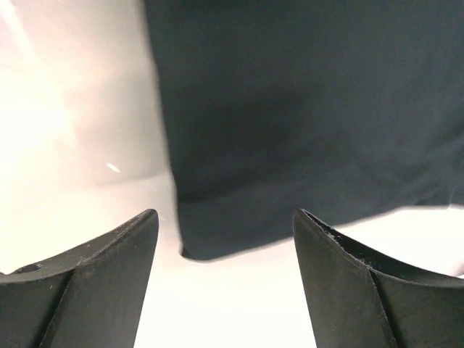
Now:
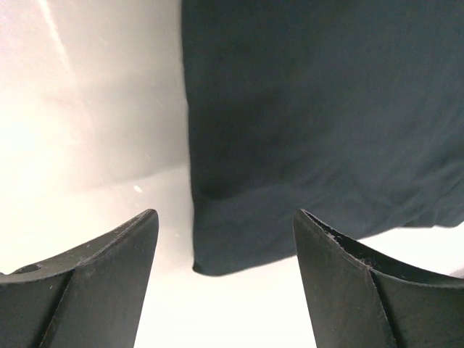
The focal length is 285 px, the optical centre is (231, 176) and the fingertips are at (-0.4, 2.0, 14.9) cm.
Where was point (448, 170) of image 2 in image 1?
[462, 142]
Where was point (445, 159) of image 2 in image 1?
[458, 129]
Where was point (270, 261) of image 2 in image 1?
[264, 244]
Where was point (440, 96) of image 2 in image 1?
[445, 64]
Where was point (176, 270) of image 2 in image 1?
[163, 255]
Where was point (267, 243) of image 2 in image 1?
[259, 225]
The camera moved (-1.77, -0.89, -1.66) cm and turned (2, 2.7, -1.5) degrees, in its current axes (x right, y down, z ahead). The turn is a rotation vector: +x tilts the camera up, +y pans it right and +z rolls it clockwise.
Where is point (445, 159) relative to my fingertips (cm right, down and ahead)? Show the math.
In image 1: (458, 129)
Lens distortion: small
Corrected for the turn = (458, 129) rotated by (-2, -2.7, 1.5) degrees = (437, 146)
Shift in y = 146 - 159 = -13 px
Pixels from centre = 146 - 176 = -30 px
Depth = (focal length * move down - pixels from centre * move ahead) / shift = (285 * (-0.89) - (-30) * (-1.66)) / (-13) = (-253.65 - 49.8) / (-13) = -303.45 / (-13) = 23.3 cm
Right of the camera ~ 17.7 cm
Down from the camera ~ -1.4 cm
From the fingertips = (right, down, depth) - fingertips = (17.7, -1.4, 23.3) - (-0.4, 2.0, 14.9) = (18.1, -3.4, 8.4) cm
Between the fingers? no
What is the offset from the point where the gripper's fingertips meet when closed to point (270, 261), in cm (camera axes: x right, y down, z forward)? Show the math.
In image 1: (264, 244)
Lens distortion: small
Corrected for the turn = (264, 244) rotated by (-2, -2.7, 1.5) degrees = (249, 255)
Shift in x = 249 - 270 = -21 px
Pixels from centre = 249 - 231 = 18 px
Depth = (focal length * move right - pixels from centre * move ahead) / shift = (285 * (-1.77) - 18 * (-1.66)) / (-21) = (-504.45 - (-29.88)) / (-21) = -474.57 / (-21) = 22.6 cm
Right of the camera = (x - centre x) * depth / focal length = (270 - 231) * 22.6 / 285 = 3.1 cm
Down from the camera = (y - centre y) * depth / focal length = (261 - 176) * 22.6 / 285 = 6.7 cm
From the fingertips = (right, down, depth) - fingertips = (3.1, 6.7, 22.6) - (-0.4, 2.0, 14.9) = (3.5, 4.7, 7.7) cm
Between the fingers? no
